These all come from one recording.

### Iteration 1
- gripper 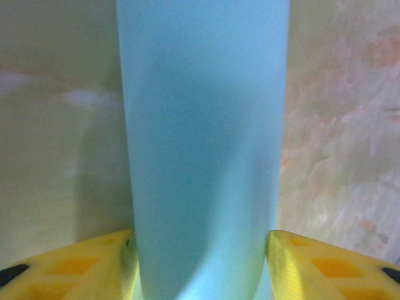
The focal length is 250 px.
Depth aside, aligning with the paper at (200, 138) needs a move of 0.1 centimetres to the left and 3.9 centimetres up.

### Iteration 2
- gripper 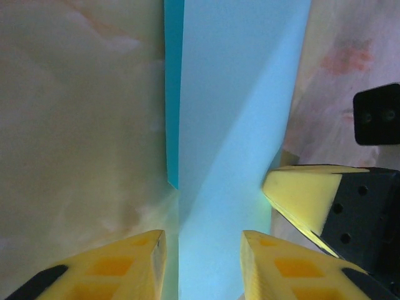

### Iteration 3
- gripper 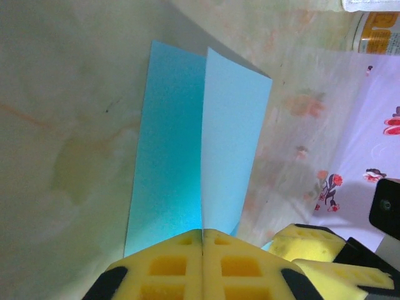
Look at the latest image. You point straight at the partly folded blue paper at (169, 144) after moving 1.3 centimetres to the left and 2.7 centimetres up.
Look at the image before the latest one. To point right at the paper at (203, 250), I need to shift 0.0 centimetres to the right and 3.8 centimetres down.
